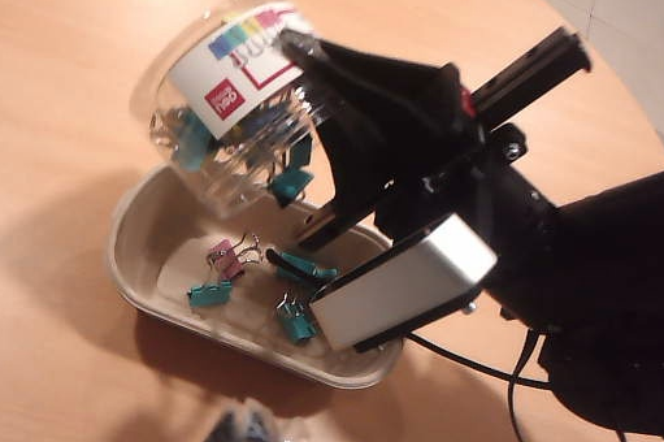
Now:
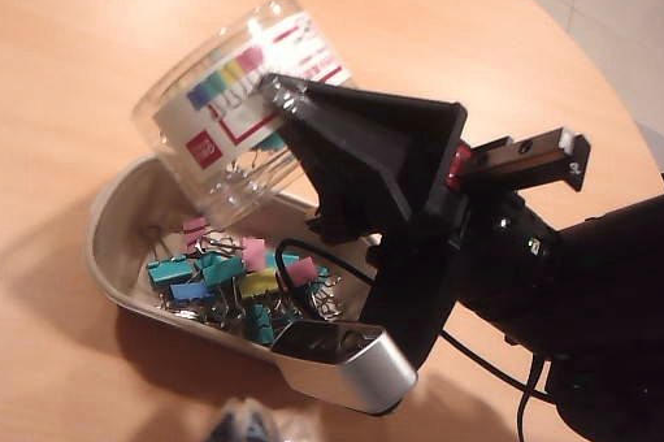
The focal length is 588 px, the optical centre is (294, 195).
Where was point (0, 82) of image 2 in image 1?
[24, 88]
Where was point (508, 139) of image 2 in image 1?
moved
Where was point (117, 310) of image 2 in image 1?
[136, 313]
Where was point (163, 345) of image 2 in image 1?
[180, 349]
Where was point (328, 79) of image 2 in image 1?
moved
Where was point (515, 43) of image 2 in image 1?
hidden
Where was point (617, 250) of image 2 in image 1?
moved
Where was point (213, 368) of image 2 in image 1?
[230, 373]
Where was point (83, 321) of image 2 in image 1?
[103, 324]
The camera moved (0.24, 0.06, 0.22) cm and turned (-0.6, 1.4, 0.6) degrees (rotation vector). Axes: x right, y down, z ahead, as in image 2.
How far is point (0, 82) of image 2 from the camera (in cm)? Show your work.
Match in image 1: (24, 88)
Lens distortion: small
Corrected for the turn = (24, 88) rotated by (0.6, -1.4, -0.6) degrees = (5, 83)
Parallax in x = 5 − 0 = 5 px, too small to triangulate
Depth by eye ≈ 43.6 cm
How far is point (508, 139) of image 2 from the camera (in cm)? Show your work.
Match in image 1: it moved, so can't triangulate
Depth by eye ≈ 23.2 cm
